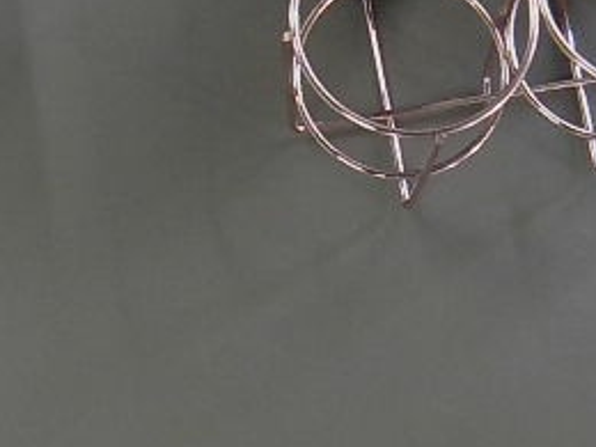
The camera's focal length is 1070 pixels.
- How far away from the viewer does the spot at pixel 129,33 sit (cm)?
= 50.0
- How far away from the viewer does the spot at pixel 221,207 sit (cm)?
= 48.4
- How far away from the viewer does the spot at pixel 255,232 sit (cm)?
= 48.2
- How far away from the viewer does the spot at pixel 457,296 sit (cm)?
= 47.5
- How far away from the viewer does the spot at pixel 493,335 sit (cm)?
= 47.1
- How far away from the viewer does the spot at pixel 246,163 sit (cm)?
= 48.8
